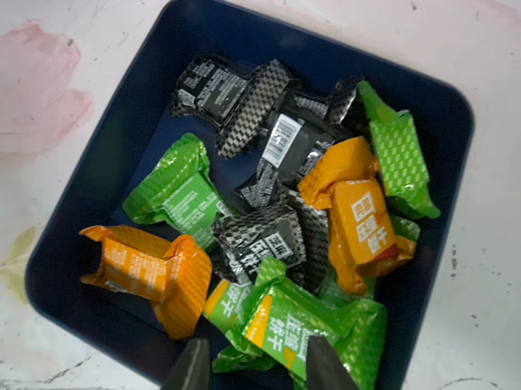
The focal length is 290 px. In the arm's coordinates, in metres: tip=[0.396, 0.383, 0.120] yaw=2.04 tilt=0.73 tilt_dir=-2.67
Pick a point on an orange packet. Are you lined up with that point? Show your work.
Orange packet: pixel (161, 270)
Spot straight below the gripper: (256, 325)
Offset right in the picture ≈ -0.054 m
Offset up in the picture ≈ 0.025 m
Picture right, in the arm's axes = (cos(yaw), sin(yaw)) = (cos(2.04), sin(2.04)) = (-0.452, 0.892)
Picture up, in the arm's axes = (-sin(yaw), cos(yaw)) = (-0.892, -0.452)
Move = offset right · picture right + offset up · picture up = -0.054 · (-0.452, 0.892) + 0.025 · (-0.892, -0.452) = (0.002, -0.059) m
New position = tip + move = (0.396, 0.383) + (0.002, -0.059) = (0.398, 0.324) m
Length of the move = √(0.002² + (-0.059)²) = 0.059 m
Lined up (within 0.02 m)? 0.059 ≥ 0.02, so no
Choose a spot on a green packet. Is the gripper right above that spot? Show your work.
Green packet: pixel (406, 177)
Spot straight below the gripper: (256, 325)
Offset right in the picture ≈ 0.078 m
Offset up in the picture ≈ 0.070 m
Picture right, in the arm's axes = (cos(yaw), sin(yaw)) = (cos(2.04), sin(2.04)) = (-0.452, 0.892)
Picture up, in the arm's axes = (-sin(yaw), cos(yaw)) = (-0.892, -0.452)
Move = offset right · picture right + offset up · picture up = 0.078 · (-0.452, 0.892) + 0.070 · (-0.892, -0.452) = (-0.098, 0.038) m
New position = tip + move = (0.396, 0.383) + (-0.098, 0.038) = (0.298, 0.421) m
Length of the move = √((-0.098)² + 0.038²) = 0.105 m
Lined up (within 0.02 m)? 0.105 ≥ 0.02, so no
